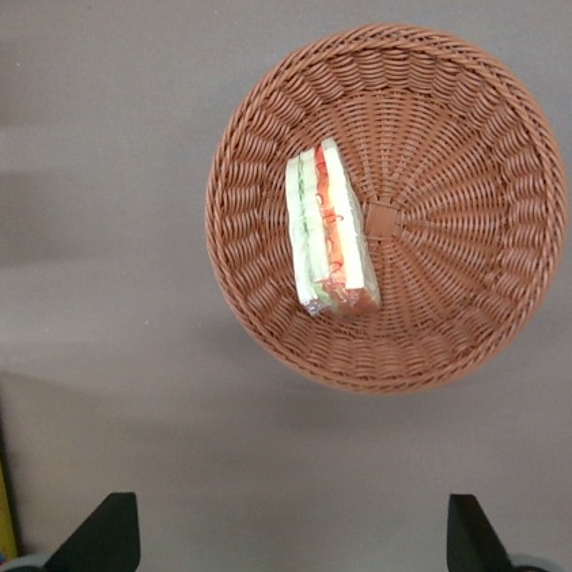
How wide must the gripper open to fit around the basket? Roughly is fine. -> 291 mm.
